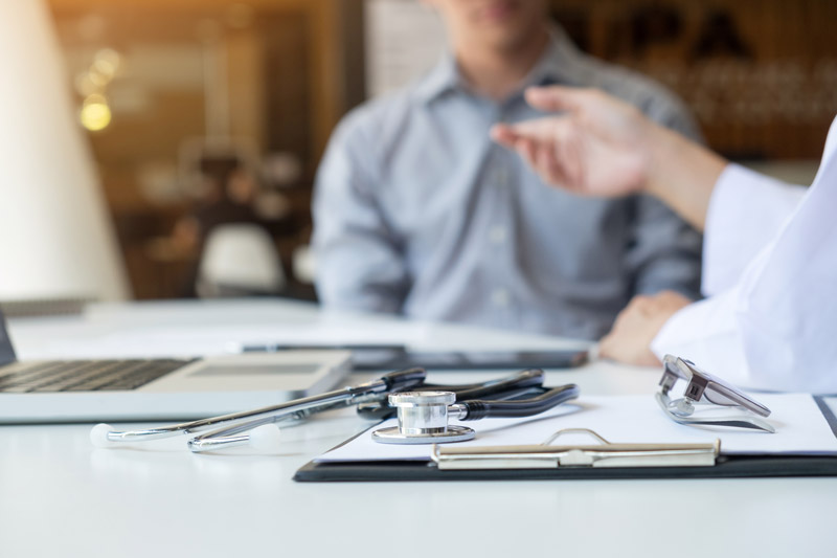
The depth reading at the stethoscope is 0.768 metres.
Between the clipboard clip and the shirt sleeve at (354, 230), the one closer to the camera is the clipboard clip.
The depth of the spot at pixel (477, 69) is 1.944 metres.
